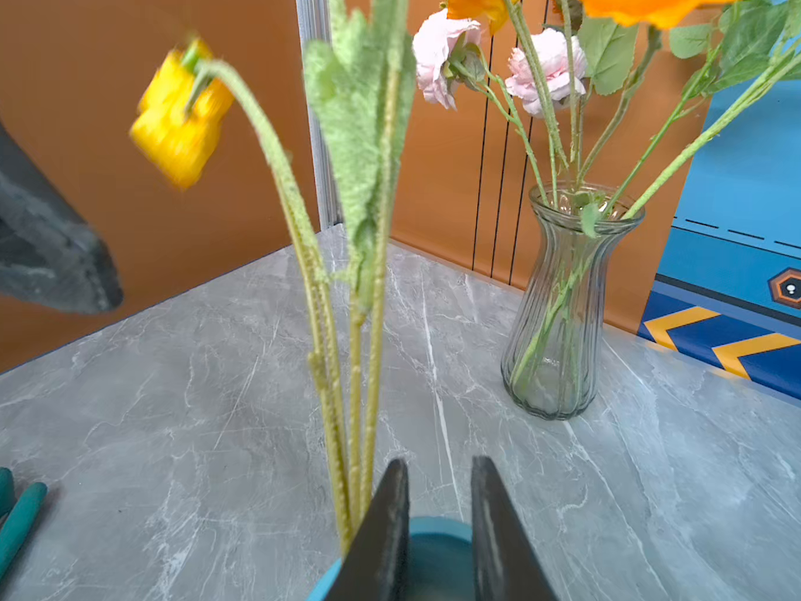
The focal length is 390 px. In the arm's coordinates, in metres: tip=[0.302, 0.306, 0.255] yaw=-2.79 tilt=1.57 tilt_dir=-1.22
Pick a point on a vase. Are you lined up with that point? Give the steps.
Vase: pixel (548, 366)
Spot straight below the gripper: (433, 544)
Error right in the picture ≈ 0.118 m
Error up in the picture ≈ 0.241 m
Picture right, in the arm's axes = (cos(yaw), sin(yaw)) = (cos(-2.79), sin(-2.79)) = (-0.939, -0.344)
Picture up, in the arm's axes = (-sin(yaw), cos(yaw)) = (0.344, -0.939)
Move = error right × picture right + error up × picture up = 0.118 × (-0.939, -0.344) + 0.241 × (0.344, -0.939) = (-0.028, -0.267) m
New position = tip + move = (0.302, 0.306) + (-0.028, -0.267) = (0.274, 0.039) m
Distance to move = √((-0.028)² + (-0.267)²) = 0.268 m
Lined up (within 0.02 m)? 0.268 ≥ 0.02, so no
